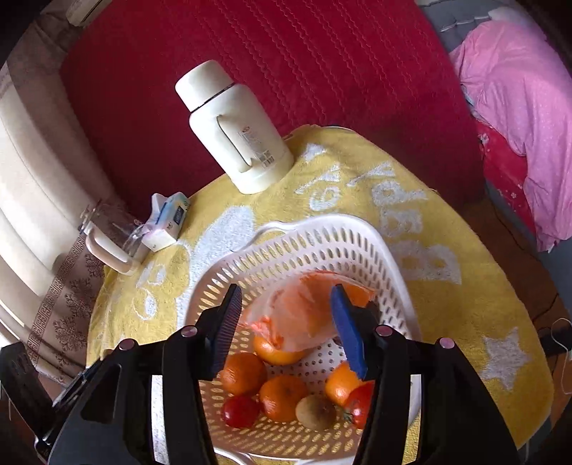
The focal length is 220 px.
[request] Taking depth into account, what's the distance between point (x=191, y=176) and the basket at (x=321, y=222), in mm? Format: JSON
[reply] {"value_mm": 924}
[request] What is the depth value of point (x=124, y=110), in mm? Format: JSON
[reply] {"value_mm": 714}
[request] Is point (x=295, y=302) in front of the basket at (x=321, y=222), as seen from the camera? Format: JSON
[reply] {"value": true}
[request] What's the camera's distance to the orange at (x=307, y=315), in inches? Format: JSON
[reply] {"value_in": 4.8}
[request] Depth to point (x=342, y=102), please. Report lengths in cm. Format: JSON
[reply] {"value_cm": 70.3}
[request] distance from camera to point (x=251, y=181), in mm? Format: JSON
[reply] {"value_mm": 375}
